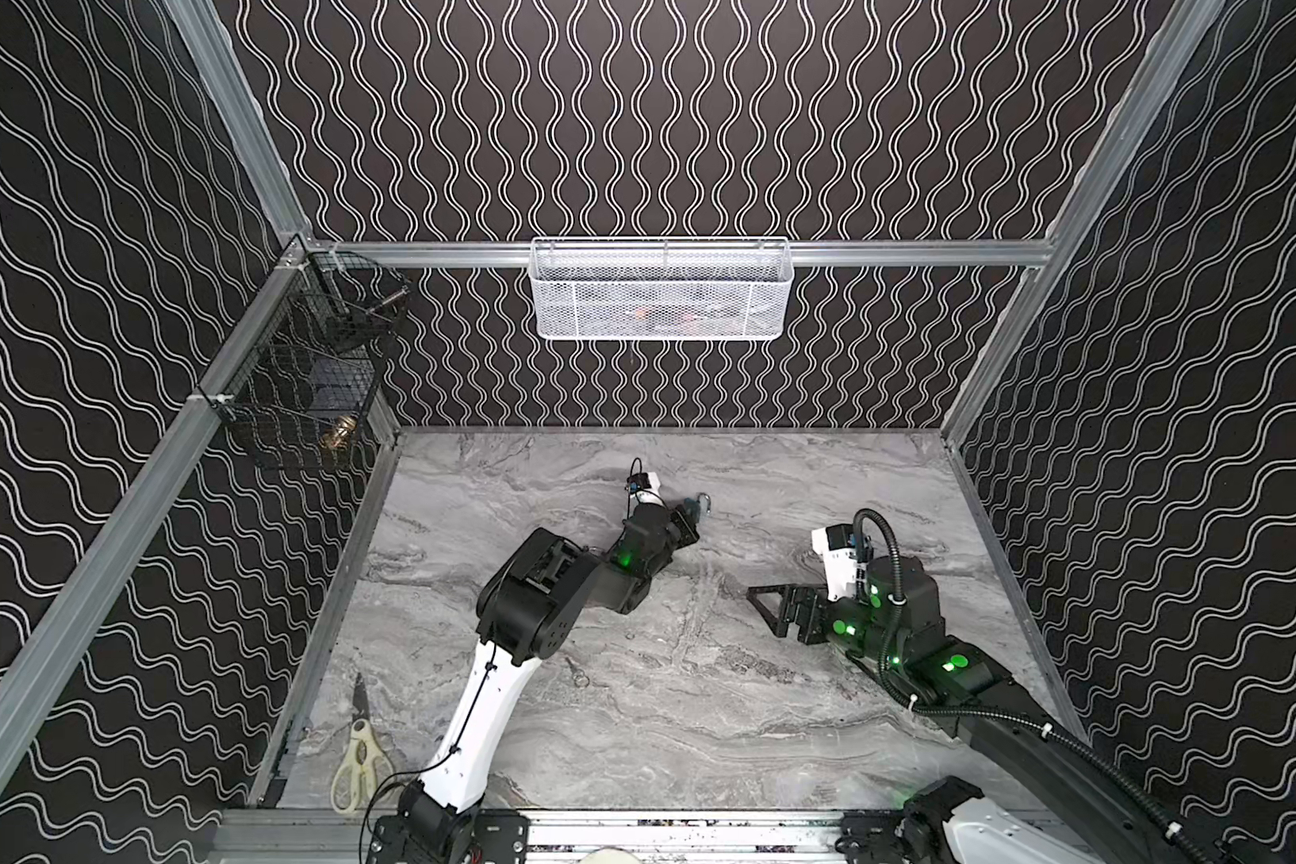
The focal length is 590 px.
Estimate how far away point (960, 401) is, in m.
1.195
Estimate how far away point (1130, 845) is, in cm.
44.0
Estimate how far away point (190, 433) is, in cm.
68.2
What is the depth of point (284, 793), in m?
0.804
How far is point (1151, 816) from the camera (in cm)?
44.4
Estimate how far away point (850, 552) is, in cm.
70.5
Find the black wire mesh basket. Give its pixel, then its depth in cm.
(300, 393), 95.6 cm
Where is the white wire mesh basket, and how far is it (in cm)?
(617, 293), 61.6 cm
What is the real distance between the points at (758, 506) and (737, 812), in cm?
53.1
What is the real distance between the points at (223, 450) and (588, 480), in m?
0.582
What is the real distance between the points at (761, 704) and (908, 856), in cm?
25.2
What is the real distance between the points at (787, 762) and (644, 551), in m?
0.355
